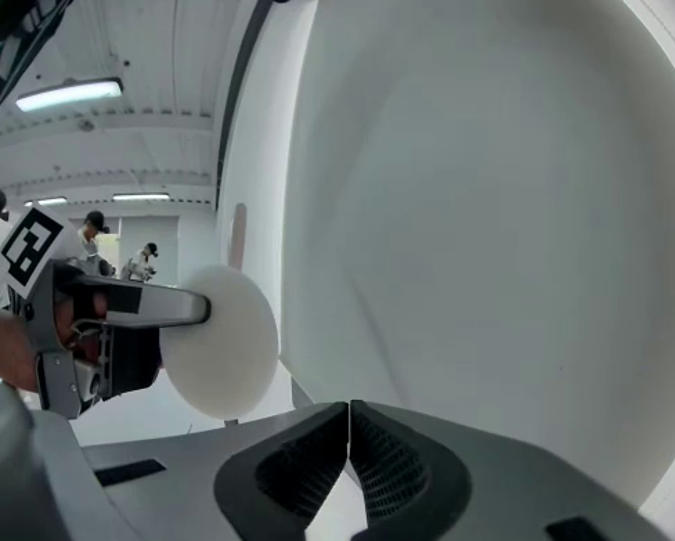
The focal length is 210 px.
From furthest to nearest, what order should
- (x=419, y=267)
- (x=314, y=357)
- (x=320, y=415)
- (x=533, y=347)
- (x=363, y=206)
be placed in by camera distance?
(x=314, y=357) > (x=363, y=206) > (x=419, y=267) > (x=533, y=347) > (x=320, y=415)

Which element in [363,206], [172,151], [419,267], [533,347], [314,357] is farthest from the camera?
[172,151]

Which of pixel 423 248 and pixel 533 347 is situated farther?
pixel 423 248

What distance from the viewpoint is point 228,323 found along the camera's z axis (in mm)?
172

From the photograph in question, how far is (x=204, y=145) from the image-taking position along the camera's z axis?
316.2 cm

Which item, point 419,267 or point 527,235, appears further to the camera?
point 419,267

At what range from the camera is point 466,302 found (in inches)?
6.87

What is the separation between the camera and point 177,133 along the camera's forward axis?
102.08 inches

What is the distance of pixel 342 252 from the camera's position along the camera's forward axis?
14.35 inches

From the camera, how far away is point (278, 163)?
70.9 centimetres

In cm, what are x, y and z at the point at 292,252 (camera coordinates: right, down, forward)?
(-13.1, -5.3, 60.6)

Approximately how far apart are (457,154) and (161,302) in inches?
11.70

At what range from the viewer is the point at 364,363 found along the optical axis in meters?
0.30

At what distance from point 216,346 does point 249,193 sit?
2.077 feet

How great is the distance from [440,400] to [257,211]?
0.71 meters

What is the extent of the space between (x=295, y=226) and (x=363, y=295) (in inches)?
14.28

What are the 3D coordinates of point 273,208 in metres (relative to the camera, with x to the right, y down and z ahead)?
(-0.221, -0.217, 0.704)

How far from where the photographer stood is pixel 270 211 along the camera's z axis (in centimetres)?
69.9

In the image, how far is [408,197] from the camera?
24.1 cm

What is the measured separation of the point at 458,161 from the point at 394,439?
23.6 centimetres

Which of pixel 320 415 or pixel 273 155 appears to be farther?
pixel 273 155

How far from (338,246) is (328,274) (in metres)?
0.06

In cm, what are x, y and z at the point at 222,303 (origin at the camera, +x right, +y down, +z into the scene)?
(-10.5, 2.8, 17.5)
